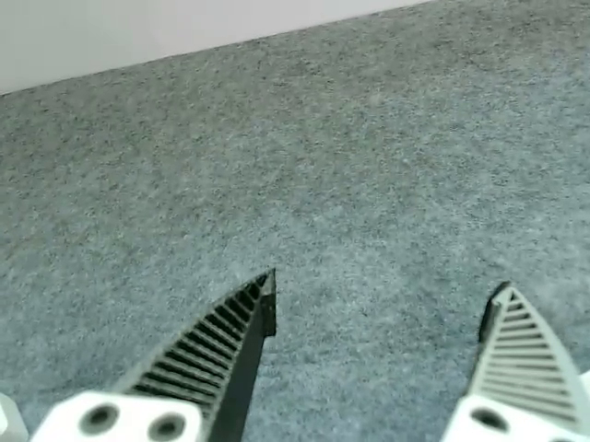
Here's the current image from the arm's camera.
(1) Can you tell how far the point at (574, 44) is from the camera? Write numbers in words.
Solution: Twelve inches
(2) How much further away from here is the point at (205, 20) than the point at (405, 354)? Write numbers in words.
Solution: Seven inches
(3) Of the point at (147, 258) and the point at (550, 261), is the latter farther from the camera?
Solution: Nope
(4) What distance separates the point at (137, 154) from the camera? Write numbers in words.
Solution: Twelve inches
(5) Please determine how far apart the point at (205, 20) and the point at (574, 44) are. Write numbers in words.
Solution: Twelve inches
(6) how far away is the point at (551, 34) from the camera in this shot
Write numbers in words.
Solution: Twelve inches
